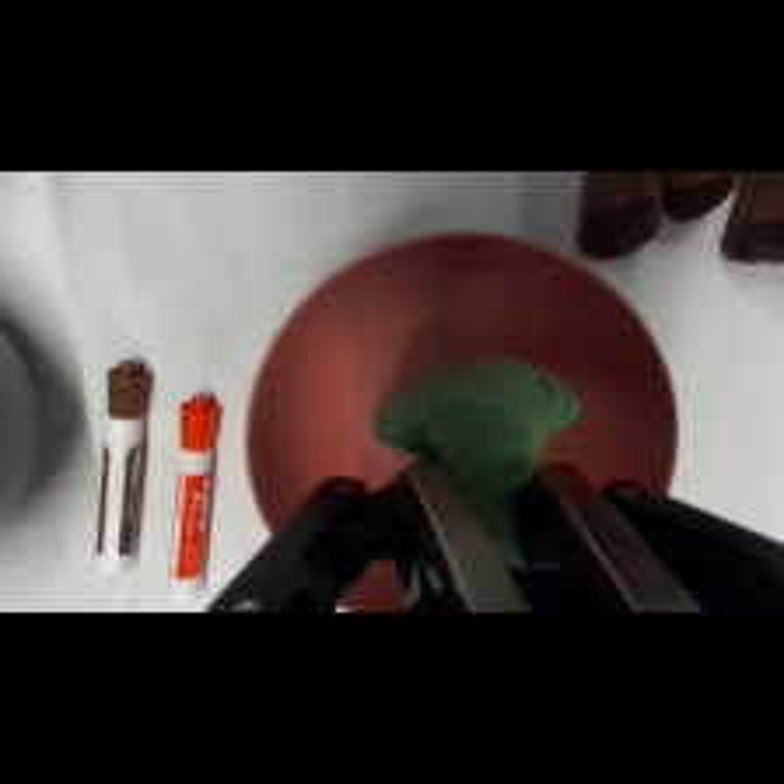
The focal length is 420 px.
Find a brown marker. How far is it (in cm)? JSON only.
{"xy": [124, 463], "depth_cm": 23.0}
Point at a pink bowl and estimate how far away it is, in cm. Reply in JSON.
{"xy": [334, 369], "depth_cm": 21.2}
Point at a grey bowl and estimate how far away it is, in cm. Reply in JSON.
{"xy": [22, 428], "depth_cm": 20.5}
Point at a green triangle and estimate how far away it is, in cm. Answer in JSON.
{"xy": [477, 418], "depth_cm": 12.7}
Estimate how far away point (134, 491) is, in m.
0.240
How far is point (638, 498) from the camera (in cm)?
10.6
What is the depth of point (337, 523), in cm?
10.3
